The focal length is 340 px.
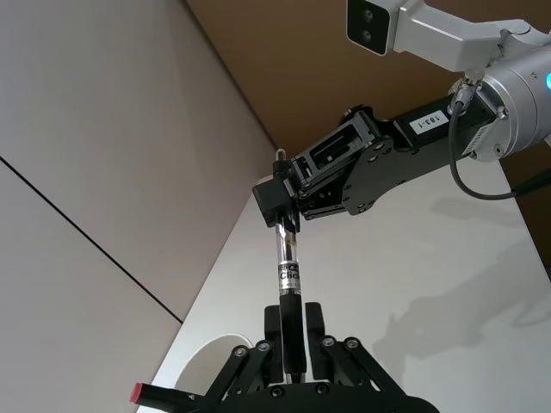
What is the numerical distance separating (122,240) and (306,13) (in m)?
0.528

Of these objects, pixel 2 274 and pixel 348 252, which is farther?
pixel 348 252

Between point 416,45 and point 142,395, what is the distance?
1.116 feet

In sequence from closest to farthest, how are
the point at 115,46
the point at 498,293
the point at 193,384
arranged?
1. the point at 193,384
2. the point at 498,293
3. the point at 115,46

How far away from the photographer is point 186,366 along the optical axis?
0.306m

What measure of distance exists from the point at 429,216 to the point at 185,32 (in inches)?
25.10

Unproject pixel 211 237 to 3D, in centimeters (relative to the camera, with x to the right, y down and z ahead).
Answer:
(-12.9, 7.2, 67.1)

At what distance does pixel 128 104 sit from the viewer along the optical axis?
58.1 centimetres

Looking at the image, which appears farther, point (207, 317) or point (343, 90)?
point (343, 90)

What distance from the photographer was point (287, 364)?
0.159 metres

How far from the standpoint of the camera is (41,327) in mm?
397

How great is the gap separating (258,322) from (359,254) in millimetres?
171

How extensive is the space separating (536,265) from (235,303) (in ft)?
1.279

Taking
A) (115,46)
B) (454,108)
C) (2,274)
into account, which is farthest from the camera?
(115,46)

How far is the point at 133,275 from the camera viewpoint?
512mm

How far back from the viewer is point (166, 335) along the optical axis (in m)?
0.530

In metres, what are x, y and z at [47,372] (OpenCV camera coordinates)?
(-0.267, 0.199, 0.392)

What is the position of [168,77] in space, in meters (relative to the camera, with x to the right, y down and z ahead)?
(-0.217, -0.248, 0.674)

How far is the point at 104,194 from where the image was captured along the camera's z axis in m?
0.507

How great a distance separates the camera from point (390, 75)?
672 millimetres

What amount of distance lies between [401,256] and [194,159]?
1.436 ft

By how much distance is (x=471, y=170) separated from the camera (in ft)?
1.658

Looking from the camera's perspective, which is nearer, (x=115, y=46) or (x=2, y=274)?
(x=2, y=274)
